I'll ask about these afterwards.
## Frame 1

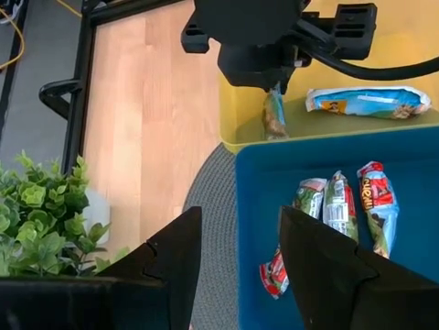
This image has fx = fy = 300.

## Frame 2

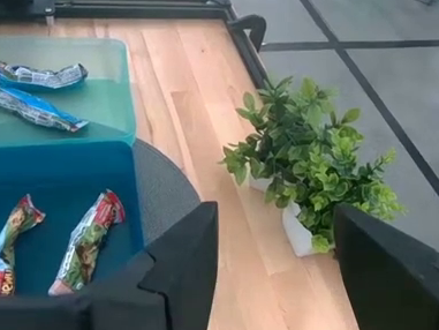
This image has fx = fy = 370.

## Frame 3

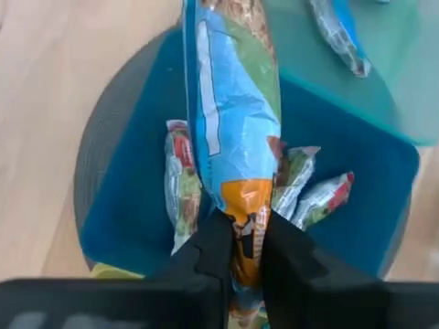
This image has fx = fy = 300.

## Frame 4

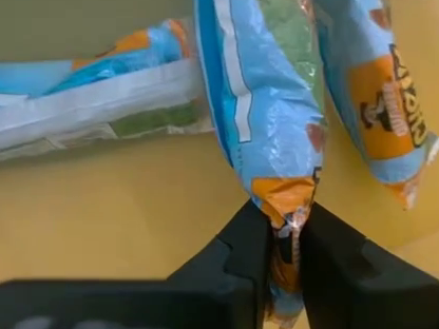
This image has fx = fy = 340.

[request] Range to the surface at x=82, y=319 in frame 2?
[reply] ~37 mm
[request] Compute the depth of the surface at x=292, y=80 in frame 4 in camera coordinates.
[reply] ~81 mm
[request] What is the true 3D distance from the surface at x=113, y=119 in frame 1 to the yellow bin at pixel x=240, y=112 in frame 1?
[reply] ~205 mm
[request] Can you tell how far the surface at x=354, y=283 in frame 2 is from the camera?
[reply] ~88 mm
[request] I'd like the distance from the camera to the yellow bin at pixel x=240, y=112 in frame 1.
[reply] ~409 mm
